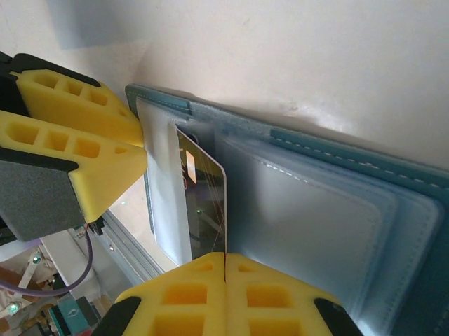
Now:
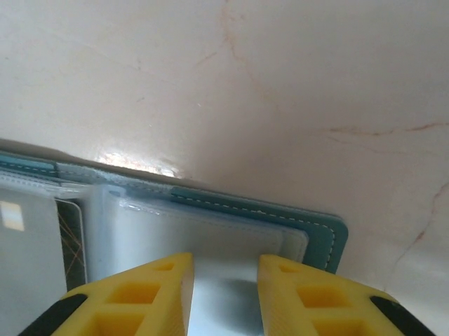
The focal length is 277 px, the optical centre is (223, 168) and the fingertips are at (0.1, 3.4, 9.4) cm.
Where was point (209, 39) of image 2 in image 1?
out of view
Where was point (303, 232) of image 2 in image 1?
[434, 200]
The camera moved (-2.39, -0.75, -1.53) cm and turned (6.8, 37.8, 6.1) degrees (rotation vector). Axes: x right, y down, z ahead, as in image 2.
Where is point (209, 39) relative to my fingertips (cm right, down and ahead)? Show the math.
Same point in image 1: out of view, so can't triangulate
Depth by eye ≈ 7.5 cm
Right of the camera = (x − centre x) × depth / focal length = (209 − 223) × 7.5 / 277 = -0.4 cm
Down from the camera = (y − centre y) × depth / focal length = (39 − 168) × 7.5 / 277 = -3.5 cm
Offset = (right, down, depth) − fingertips = (-0.4, -3.5, 7.5) − (0.1, 3.4, 9.4) = (-0.5, -6.9, -1.9) cm
Would the fingertips close on that exact spot? no
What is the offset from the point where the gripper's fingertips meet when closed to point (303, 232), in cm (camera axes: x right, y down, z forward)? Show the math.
Same point in image 1: (434, 200)
Lens distortion: small
Corrected for the turn = (434, 200) rotated by (-6.8, -37.8, -6.1) degrees = (225, 215)
Disparity in x = 225 − 303 = -78 px
Pixels from centre = 225 − 223 = 2 px
Depth = (focal length × move right − pixels from centre × move ahead) / disparity = (277 × (-2.39) − 2 × (-1.53)) / (-78) = (-662.03 − (-3.06)) / (-78) = -658.97 / (-78) = 8.4 cm
Right of the camera = (x − centre x) × depth / focal length = (303 − 223) × 8.4 / 277 = 2.4 cm
Down from the camera = (y − centre y) × depth / focal length = (232 − 168) × 8.4 / 277 = 1.9 cm
Offset = (right, down, depth) − fingertips = (2.4, 1.9, 8.4) − (0.1, 3.4, 9.4) = (2.3, -1.5, -1.0) cm
Would the fingertips close on that exact spot? maybe
